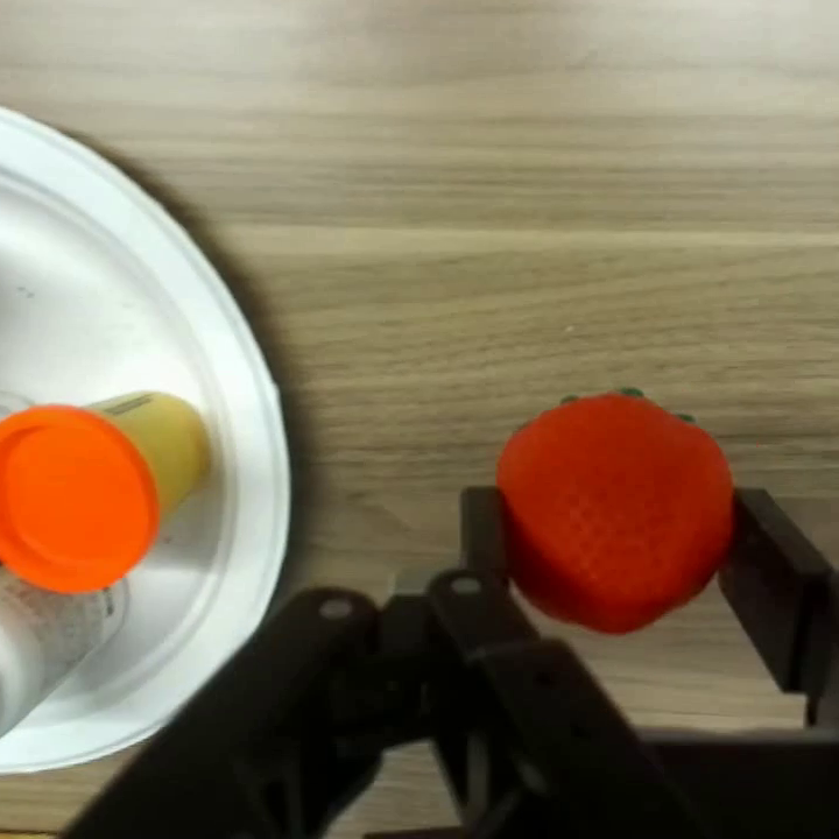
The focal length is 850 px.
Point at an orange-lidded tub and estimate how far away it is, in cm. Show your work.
Location: (62, 496)
Edges: (80, 408), (103, 589)
Span in pixels = √((103 − 80)² + (589 − 408)²) = 182 px
Actual span ≈ 4.9 cm
Distance = focal length × actual span / span in pixels = 850 × 4.9 / 182 = 22.9 cm
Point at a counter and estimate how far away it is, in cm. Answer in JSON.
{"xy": [819, 291], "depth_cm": 24.7}
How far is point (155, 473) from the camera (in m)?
0.229
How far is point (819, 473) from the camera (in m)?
0.260
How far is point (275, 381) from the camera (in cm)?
26.9
